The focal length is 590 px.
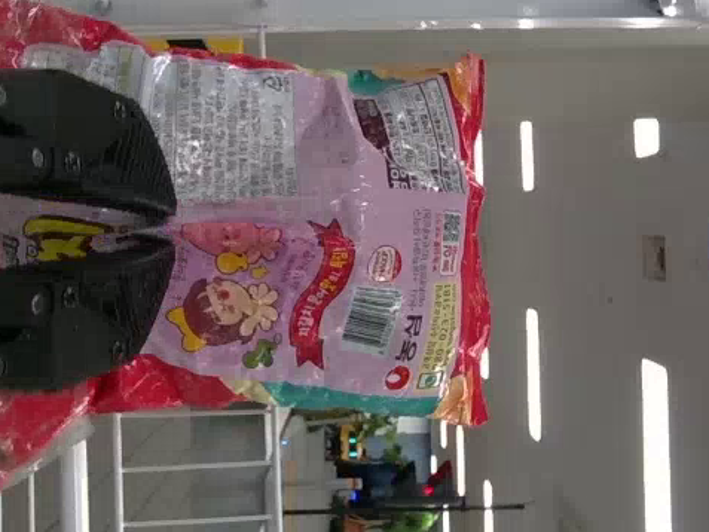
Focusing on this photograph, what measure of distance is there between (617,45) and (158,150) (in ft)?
4.44

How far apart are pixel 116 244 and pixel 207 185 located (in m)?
0.04

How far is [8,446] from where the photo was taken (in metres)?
0.20

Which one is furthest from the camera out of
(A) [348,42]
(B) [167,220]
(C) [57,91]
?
(A) [348,42]

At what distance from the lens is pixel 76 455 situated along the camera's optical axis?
0.29m

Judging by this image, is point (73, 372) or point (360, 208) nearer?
point (73, 372)

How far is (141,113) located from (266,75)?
0.238ft

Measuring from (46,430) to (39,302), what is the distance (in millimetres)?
104

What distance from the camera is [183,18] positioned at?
0.899 feet

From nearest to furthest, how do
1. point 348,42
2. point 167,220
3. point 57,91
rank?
1. point 57,91
2. point 167,220
3. point 348,42

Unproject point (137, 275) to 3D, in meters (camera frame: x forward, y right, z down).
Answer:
(0.165, -0.060, 0.003)

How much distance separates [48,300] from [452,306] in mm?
152

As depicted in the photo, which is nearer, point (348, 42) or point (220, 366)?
point (220, 366)

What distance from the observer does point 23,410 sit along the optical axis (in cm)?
20.6

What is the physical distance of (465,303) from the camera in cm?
24.7

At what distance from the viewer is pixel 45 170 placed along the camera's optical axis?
0.13m

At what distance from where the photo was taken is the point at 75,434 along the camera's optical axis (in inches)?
8.99

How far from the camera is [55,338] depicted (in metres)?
0.13

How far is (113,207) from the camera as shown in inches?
6.69

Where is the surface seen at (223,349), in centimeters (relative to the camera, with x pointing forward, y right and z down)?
(21.9, -4.8, 3.1)

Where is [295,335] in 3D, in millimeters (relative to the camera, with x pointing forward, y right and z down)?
(223, -22, 26)
